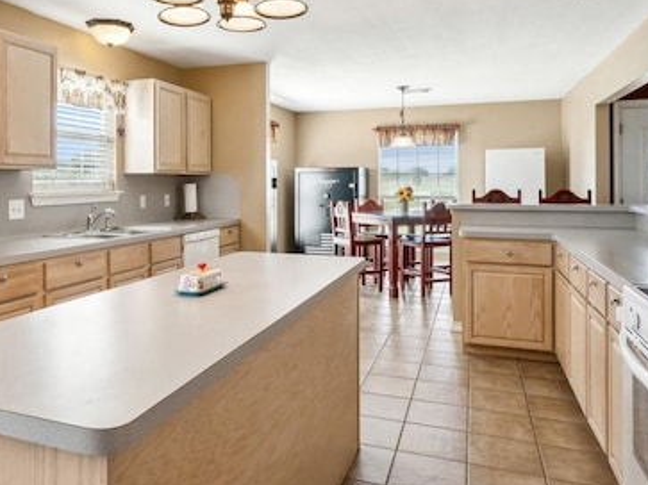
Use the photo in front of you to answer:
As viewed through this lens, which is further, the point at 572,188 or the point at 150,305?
the point at 572,188

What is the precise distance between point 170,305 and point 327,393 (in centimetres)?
77

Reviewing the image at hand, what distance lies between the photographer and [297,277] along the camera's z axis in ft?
6.53

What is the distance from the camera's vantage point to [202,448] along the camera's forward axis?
43.2 inches

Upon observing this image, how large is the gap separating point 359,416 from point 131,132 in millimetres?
2940

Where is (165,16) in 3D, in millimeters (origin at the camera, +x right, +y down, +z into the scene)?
(-633, -897, 1995)

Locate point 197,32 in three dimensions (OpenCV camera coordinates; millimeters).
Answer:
(-991, -1634, 3944)

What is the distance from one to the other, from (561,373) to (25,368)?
11.4 ft

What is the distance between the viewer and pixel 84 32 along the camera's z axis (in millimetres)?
3841

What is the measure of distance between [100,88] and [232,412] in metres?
3.59

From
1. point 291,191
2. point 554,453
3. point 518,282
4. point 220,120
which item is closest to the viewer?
point 554,453

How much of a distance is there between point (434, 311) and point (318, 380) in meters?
3.52

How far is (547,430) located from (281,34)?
3.20m

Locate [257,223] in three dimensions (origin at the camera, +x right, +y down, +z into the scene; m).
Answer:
(-0.66, -0.19, 5.16)

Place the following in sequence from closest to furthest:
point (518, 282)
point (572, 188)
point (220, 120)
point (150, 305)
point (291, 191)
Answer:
point (150, 305)
point (518, 282)
point (220, 120)
point (572, 188)
point (291, 191)

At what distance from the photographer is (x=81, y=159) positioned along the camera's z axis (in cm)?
398

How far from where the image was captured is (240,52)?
181 inches

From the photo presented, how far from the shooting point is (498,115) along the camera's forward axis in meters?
8.19

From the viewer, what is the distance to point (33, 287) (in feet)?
9.04

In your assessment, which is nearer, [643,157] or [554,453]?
[554,453]

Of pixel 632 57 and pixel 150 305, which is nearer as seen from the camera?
pixel 150 305

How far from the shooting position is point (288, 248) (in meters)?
8.33

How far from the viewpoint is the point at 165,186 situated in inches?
198
